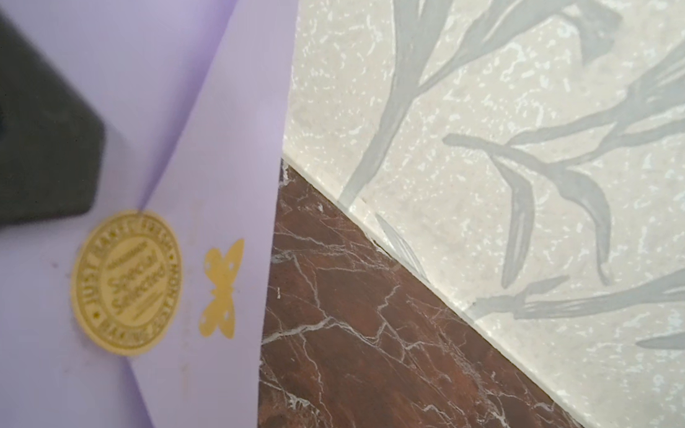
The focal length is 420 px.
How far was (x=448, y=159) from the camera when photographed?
0.474 meters

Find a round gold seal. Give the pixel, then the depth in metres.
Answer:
[127,282], 0.074 metres

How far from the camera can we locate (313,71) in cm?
51.9

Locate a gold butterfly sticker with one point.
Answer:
(220, 292)

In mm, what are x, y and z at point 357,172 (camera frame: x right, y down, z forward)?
(17, -45, 531)

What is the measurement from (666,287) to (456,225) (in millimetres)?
204

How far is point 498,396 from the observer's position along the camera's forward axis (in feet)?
1.363

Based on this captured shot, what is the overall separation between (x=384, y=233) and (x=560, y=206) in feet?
0.633

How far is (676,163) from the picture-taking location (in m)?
0.383

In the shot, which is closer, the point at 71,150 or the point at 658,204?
the point at 71,150

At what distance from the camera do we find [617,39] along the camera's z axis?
378 mm

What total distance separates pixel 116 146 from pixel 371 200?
1.530 feet

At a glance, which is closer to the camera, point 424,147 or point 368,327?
point 368,327

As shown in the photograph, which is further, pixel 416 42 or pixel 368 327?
pixel 416 42

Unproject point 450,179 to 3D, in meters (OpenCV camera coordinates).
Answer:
(0.119, -0.032, 0.480)

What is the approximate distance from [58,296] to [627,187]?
460mm

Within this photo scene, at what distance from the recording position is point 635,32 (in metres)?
0.372

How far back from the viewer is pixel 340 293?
413mm

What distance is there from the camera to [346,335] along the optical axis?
380 millimetres
